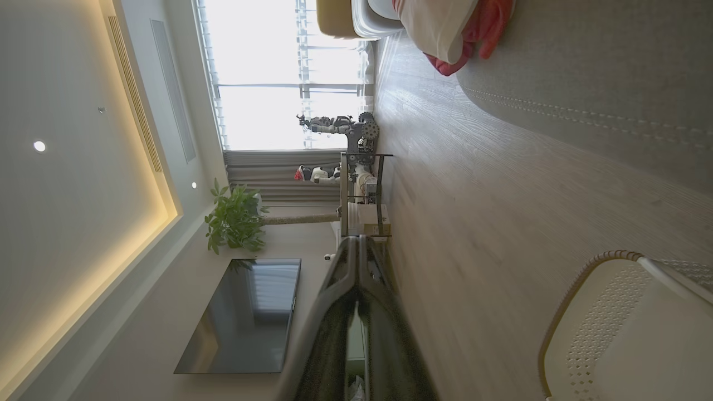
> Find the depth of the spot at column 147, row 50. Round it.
10 feet from the camera.
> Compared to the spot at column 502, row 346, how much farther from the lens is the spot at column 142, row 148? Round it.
7 feet, approximately.
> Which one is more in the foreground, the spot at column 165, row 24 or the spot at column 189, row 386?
The spot at column 189, row 386, it seems.
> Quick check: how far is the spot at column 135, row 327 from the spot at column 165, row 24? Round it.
Around 11 feet.
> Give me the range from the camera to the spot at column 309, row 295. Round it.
The spot at column 309, row 295 sits about 9 feet away.
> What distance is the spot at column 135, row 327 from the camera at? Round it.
The spot at column 135, row 327 sits about 8 feet away.
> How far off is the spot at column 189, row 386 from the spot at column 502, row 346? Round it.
My estimate is 7 feet.
